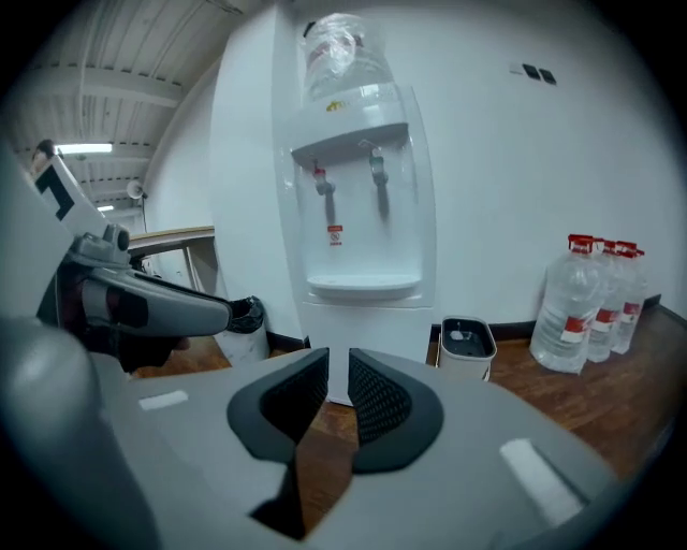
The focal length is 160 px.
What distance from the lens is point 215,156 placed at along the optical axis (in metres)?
0.634

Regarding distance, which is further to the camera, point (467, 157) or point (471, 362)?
point (467, 157)

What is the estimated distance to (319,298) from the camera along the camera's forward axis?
1.152ft

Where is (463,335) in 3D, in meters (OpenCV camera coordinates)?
(0.427, 0.233, 0.475)

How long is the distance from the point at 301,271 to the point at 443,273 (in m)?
0.555

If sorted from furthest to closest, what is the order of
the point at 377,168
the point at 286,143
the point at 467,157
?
the point at 467,157 > the point at 286,143 > the point at 377,168

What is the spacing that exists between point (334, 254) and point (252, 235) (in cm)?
46.5

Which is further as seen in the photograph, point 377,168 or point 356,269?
point 356,269

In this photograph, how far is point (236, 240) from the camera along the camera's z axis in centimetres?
66.8

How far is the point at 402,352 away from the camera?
0.324 metres

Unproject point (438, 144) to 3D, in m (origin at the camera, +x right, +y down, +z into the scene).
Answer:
(0.369, -0.486, 0.477)

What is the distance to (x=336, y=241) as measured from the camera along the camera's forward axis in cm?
34.2

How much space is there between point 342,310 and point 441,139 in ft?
2.364

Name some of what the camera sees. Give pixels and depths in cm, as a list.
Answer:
- small red-and-white sticker (334,234): 34.0 cm

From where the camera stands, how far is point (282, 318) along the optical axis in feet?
2.152

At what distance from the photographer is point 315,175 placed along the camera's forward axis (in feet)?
0.909

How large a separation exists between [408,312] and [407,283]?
0.210ft

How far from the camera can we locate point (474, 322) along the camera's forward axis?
47.0 cm
